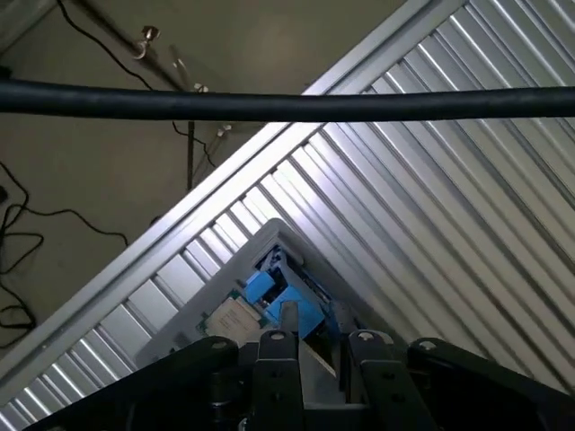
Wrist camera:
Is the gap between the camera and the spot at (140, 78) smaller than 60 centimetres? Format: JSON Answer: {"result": false}
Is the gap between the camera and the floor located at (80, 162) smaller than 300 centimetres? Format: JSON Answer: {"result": true}
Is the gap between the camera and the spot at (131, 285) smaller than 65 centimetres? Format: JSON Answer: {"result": true}
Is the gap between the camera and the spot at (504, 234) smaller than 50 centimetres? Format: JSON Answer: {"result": true}
